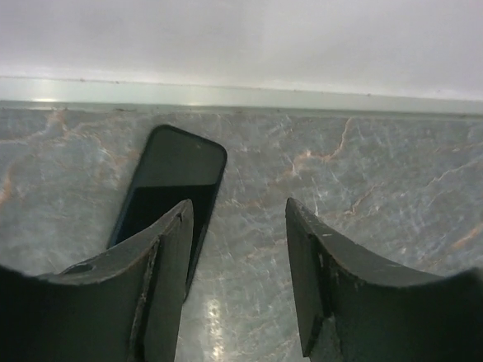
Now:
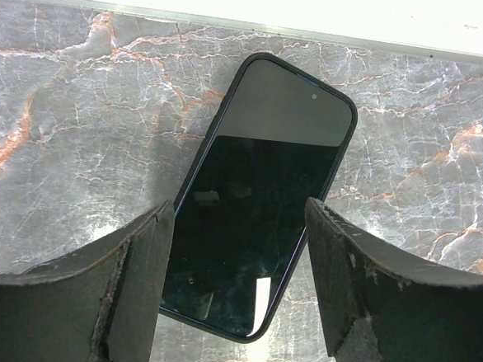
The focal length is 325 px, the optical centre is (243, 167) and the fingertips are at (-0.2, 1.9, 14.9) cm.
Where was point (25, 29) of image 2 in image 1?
[2, 126]
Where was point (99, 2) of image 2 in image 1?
[51, 102]
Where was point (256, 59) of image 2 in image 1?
[160, 128]
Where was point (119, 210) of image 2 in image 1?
[78, 235]
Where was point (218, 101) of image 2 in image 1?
[138, 157]
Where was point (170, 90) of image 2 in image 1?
[105, 153]
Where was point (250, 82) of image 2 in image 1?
[157, 143]
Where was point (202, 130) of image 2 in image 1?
[130, 176]
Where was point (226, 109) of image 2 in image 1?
[143, 160]
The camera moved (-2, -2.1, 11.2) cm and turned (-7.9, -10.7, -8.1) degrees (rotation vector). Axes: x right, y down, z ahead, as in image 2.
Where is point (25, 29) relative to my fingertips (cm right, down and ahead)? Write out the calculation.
Match in image 1: (2, 126)
Lens distortion: small
Corrected for the turn = (2, 126) rotated by (7.9, 10.7, 8.1) degrees = (90, 59)
Disparity in x = 90 - 25 = 65 px
Pixels from centre = 90 - 243 = -153 px
Depth = (focal length * move right - pixels from centre * move ahead) / disparity = (325 * (-2) - (-153) * 11.2) / 65 = (-650 - (-1713.6)) / 65 = 1063.6 / 65 = 16.4 cm
Right of the camera: about -11.2 cm
Down from the camera: about -7.0 cm
Offset = (right, down, depth) - fingertips = (-11.2, -7.0, 16.4) - (-0.2, 1.9, 14.9) = (-11.0, -8.9, 1.5) cm
If I closed now, would that point be between the fingertips? no
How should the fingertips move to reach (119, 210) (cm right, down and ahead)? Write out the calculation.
Match in image 1: (78, 235)
Lens distortion: small
Corrected for the turn = (78, 235) rotated by (7.9, 10.7, 8.1) degrees = (146, 168)
Disparity in y = 168 - 210 = -42 px
Pixels from centre = 168 - 167 = 1 px
Depth = (focal length * move down - pixels from centre * move ahead) / disparity = (325 * (-2.1) - 1 * 11.2) / (-42) = (-682.5 - 11.2) / (-42) = -693.7 / (-42) = 16.5 cm
Right of the camera = (x - centre x) * depth / focal length = (119 - 243) * 16.5 / 325 = -6.3 cm
Down from the camera = (y - centre y) * depth / focal length = (210 - 167) * 16.5 / 325 = 2.2 cm
Offset = (right, down, depth) - fingertips = (-6.3, 2.2, 16.5) - (-0.2, 1.9, 14.9) = (-6.1, 0.3, 1.6) cm
If I closed now, would that point be between the fingertips? no
